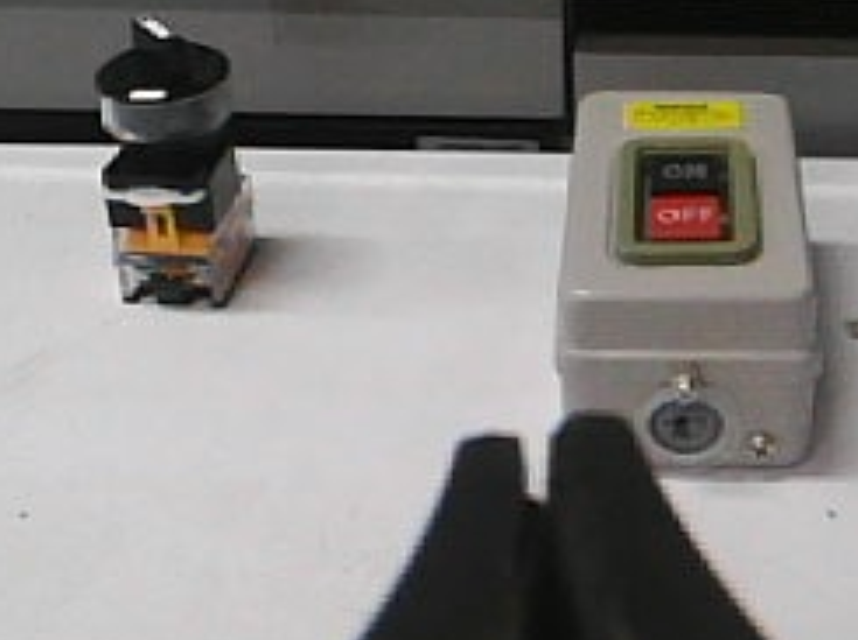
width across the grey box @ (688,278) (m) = 0.056
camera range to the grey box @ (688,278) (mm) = 381
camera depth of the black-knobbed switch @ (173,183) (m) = 0.446
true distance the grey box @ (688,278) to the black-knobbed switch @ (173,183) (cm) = 14.4
